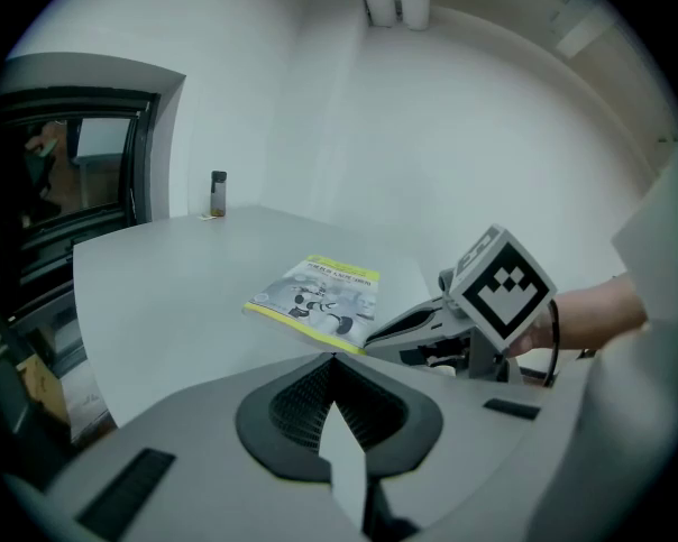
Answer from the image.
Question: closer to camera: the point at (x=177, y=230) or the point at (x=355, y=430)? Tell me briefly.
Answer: Going with the point at (x=355, y=430).

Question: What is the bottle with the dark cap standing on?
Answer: the grey-white table

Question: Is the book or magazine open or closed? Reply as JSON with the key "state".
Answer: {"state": "closed"}

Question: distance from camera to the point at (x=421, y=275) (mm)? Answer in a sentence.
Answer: It's about 546 millimeters away.

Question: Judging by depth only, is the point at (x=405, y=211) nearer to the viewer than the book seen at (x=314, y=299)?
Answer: No

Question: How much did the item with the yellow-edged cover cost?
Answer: I can't tell its price from the photo.

